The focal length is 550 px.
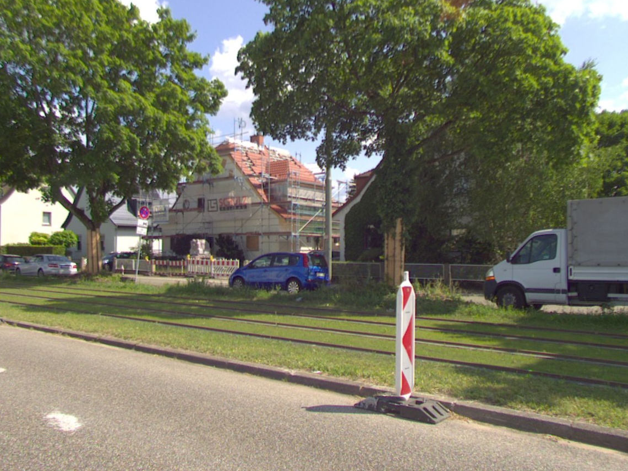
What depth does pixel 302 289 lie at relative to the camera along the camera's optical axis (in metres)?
18.7

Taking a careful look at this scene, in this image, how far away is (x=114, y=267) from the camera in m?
38.6

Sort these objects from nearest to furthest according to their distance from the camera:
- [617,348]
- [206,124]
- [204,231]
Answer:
1. [617,348]
2. [206,124]
3. [204,231]

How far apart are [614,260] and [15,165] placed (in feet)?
82.7

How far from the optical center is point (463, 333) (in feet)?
34.8

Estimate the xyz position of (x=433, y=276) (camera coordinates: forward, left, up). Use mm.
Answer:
(24713, -5220, -1759)

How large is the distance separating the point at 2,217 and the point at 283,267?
5092 cm

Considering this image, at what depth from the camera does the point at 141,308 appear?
1468 centimetres

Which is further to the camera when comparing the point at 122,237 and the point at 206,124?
the point at 122,237

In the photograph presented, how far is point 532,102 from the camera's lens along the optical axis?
45.6 ft

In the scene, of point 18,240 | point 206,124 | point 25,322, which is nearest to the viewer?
point 25,322

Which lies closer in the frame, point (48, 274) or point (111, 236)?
point (48, 274)

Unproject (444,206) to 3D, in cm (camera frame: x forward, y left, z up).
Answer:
(2447, -563, 122)

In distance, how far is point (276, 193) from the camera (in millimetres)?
39055

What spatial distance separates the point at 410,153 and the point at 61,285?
17005 mm

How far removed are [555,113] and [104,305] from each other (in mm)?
12782

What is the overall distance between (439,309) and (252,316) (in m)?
4.64

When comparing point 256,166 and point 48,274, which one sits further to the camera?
point 256,166

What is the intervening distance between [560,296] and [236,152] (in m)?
28.6

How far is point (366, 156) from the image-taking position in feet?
71.9

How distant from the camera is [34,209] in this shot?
60507mm

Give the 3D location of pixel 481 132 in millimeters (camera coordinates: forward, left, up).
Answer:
(16601, -4865, 2936)

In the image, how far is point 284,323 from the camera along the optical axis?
1175 centimetres
